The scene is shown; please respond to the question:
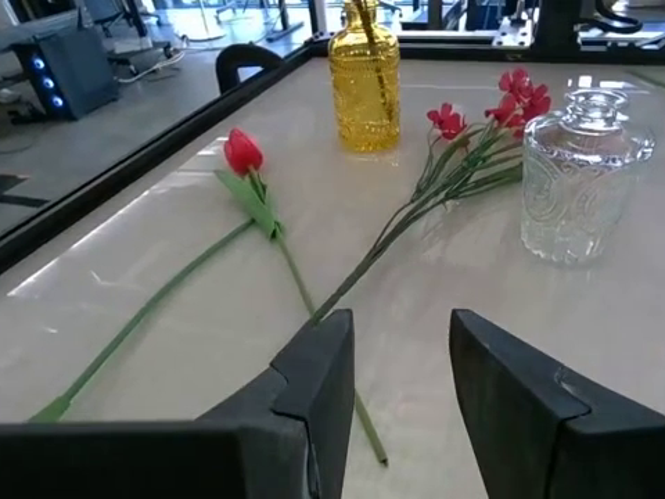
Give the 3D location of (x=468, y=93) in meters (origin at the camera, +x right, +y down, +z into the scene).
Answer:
(0.166, -0.189, 0.534)

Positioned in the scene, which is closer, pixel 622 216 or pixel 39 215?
pixel 622 216

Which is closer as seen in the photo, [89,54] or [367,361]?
[367,361]

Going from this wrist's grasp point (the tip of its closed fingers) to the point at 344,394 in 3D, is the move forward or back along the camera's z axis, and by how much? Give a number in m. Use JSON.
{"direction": "back", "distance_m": 0.022}

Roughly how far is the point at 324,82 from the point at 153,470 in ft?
2.06

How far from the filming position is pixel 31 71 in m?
2.91

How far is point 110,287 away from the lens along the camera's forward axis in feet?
1.02

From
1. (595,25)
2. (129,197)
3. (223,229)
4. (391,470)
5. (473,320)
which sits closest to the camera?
(473,320)

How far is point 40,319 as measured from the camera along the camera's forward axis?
294 mm

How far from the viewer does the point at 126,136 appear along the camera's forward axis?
2.69 metres

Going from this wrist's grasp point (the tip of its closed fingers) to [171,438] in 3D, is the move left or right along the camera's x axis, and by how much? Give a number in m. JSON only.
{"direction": "left", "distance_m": 0.030}

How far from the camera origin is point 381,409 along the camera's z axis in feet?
0.71

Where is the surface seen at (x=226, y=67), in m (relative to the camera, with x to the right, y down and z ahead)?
(-0.149, -0.258, 0.645)

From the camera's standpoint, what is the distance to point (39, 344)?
0.28 meters

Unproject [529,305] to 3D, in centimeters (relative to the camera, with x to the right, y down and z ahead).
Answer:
(11.7, 3.3, 25.8)

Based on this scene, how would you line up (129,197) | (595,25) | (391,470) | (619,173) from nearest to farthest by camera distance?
(391,470)
(619,173)
(129,197)
(595,25)

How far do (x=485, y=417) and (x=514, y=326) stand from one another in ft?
0.60

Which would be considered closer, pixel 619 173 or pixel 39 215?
pixel 619 173

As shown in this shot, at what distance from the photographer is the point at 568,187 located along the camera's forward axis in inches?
9.75

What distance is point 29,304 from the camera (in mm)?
308

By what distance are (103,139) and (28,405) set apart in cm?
280.0

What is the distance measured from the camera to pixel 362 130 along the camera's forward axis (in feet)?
1.37

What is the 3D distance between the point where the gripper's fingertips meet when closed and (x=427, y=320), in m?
0.16

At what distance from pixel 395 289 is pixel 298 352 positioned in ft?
0.68

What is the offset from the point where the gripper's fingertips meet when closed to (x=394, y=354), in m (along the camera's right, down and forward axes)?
(0.017, 0.037, 0.134)

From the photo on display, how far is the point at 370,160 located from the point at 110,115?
10.085ft

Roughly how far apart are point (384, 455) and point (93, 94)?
355.8 cm
